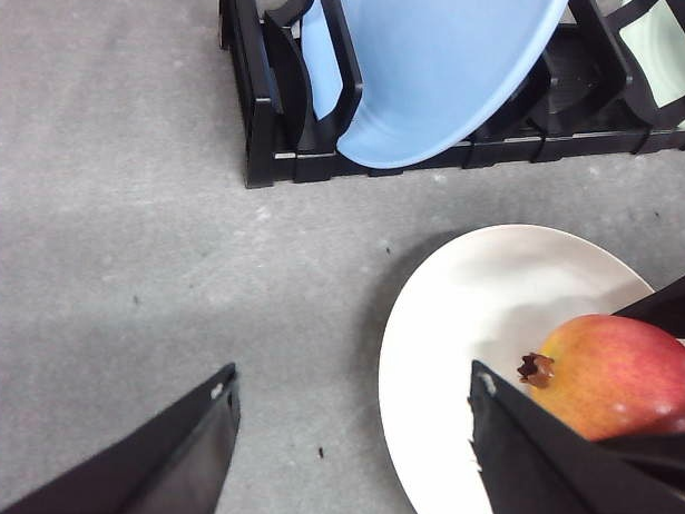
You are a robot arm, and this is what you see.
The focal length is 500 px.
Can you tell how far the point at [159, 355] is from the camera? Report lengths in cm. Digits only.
26.4
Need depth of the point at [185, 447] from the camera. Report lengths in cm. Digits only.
9.0
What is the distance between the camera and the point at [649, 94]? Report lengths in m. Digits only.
0.387
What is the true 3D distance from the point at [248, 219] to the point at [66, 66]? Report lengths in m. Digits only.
0.149
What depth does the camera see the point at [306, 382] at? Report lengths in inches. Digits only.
10.9
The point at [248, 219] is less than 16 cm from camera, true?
no
